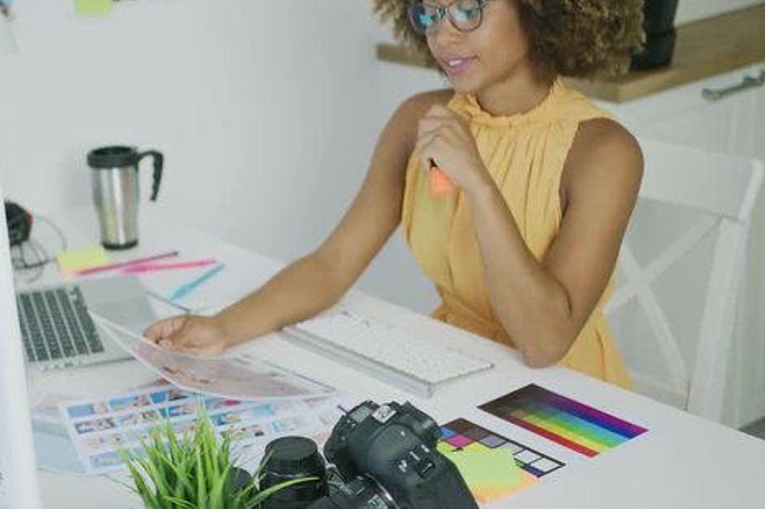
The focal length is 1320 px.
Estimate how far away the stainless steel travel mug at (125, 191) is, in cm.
223.4
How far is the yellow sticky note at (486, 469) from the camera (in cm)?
143.0
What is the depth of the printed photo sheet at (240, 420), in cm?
157.8
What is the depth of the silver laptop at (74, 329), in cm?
192.4
